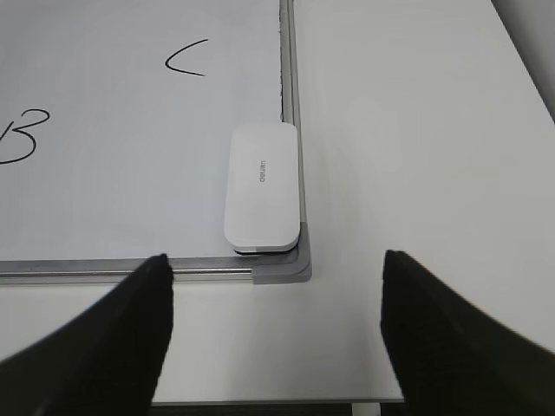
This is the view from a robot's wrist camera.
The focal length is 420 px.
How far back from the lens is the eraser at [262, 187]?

35.3 centimeters

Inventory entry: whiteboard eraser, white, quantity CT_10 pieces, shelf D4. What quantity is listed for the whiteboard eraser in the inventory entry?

CT_10 pieces

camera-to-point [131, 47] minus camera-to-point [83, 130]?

7.8 centimeters

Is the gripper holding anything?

No, the gripper's dark fingers are apart with nothing between them.

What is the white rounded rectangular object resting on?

It is resting on the corner of a whiteboard.

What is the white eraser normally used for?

It is normally used for wiping off marker writing.

